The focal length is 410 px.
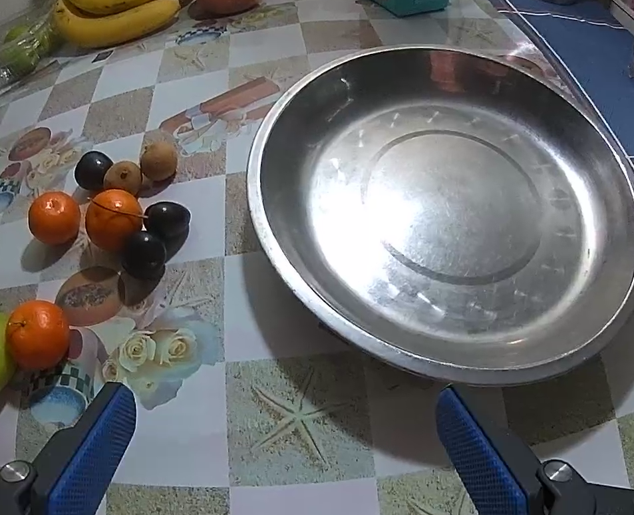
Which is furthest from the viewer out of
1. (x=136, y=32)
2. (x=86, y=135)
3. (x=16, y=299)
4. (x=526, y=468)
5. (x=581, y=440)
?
(x=136, y=32)

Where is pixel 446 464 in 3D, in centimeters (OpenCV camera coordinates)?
(6.1, 9.2, 16.1)

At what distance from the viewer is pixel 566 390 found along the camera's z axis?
0.565 feet

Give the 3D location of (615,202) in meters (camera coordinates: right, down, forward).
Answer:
(0.184, -0.035, 0.200)

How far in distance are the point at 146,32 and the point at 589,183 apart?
17.11 inches

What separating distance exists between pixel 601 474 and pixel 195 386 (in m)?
0.214

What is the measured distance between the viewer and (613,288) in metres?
0.174

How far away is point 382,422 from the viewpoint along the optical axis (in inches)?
6.87

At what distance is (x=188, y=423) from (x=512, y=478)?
154mm

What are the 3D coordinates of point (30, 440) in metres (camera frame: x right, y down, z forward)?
(-0.161, 0.103, 0.171)

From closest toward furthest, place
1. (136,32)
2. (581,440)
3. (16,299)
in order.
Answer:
(581,440) → (16,299) → (136,32)

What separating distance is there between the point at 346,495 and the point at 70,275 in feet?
0.682

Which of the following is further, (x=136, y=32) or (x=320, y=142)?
(x=136, y=32)

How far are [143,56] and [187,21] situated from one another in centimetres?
7.7

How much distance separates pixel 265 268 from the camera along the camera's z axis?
219 mm

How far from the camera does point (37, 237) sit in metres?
0.222

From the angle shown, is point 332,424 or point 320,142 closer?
point 332,424

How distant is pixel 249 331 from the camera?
20.2 centimetres

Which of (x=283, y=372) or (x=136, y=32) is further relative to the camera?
(x=136, y=32)

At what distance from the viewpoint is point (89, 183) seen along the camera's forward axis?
0.249 m

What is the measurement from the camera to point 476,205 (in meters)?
0.230

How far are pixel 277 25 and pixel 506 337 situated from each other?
33.3 centimetres

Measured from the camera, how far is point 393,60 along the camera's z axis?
0.861ft
